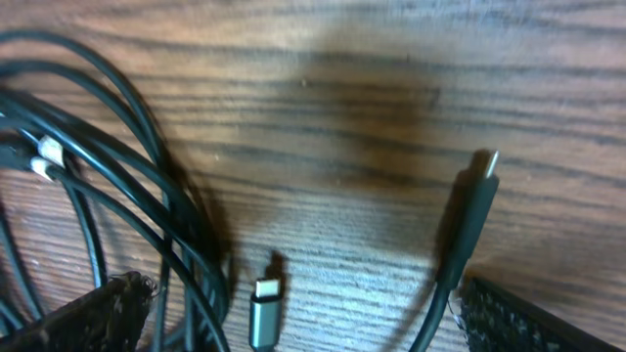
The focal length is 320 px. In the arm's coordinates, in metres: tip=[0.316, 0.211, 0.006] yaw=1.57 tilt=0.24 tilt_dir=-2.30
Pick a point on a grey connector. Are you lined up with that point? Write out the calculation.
Grey connector: at (266, 299)
Spot straight below the gripper: (318, 265)
Gap right in the picture ~ -0.018 m
Gap up in the picture ~ -0.014 m
Picture right, in the arm's axes = (cos(yaw), sin(yaw)) = (cos(1.57), sin(1.57)) = (0.001, 1.000)
Picture up, in the arm's axes = (-sin(yaw), cos(yaw)) = (-1.000, 0.001)
Move = gap right * picture right + gap up * picture up = -0.018 * (0.001, 1.000) + (-0.014) * (-1.000, 0.001) = (0.014, -0.018) m
Target = tip + move = (0.316, 0.211) + (0.014, -0.018) = (0.330, 0.193) m
Distance to move = sqrt(0.014**2 + (-0.018)**2) = 0.023 m
Lined up (within 0.02 m)? 0.023 >= 0.02, so no
